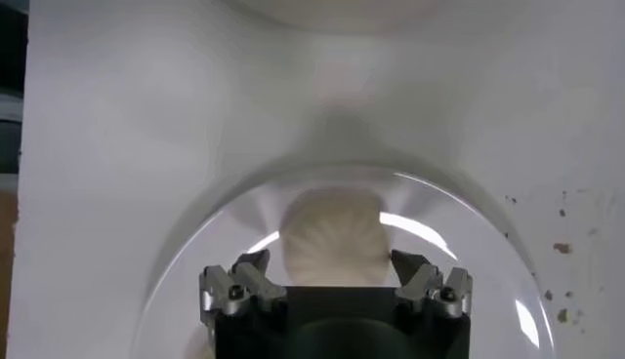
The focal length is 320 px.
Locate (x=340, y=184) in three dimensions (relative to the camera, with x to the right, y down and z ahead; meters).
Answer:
(0.018, 0.003, 0.241)

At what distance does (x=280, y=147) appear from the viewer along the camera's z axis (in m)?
0.26

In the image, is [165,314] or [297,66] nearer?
[165,314]

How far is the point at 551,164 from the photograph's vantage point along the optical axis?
0.27 meters

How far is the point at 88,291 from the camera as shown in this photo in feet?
0.81

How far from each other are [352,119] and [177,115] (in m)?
0.14

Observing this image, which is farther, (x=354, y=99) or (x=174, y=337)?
(x=354, y=99)

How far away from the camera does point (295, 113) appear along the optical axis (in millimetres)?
263

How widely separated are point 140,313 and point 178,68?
0.20 m

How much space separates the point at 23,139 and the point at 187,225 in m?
0.15

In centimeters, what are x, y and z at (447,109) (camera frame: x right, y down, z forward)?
(11.1, -6.0, 26.9)

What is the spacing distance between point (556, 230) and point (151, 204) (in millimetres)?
335

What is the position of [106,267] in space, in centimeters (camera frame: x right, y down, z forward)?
(-16.4, 6.8, 24.9)

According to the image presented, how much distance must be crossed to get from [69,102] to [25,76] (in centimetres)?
4.0

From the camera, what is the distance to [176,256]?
8.90 inches

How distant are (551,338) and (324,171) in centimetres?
22.2

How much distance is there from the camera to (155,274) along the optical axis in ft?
0.82

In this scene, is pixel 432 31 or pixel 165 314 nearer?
pixel 165 314

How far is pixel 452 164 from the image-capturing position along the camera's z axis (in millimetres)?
267

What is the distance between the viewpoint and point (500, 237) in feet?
0.81

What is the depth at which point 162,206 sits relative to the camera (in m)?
0.25
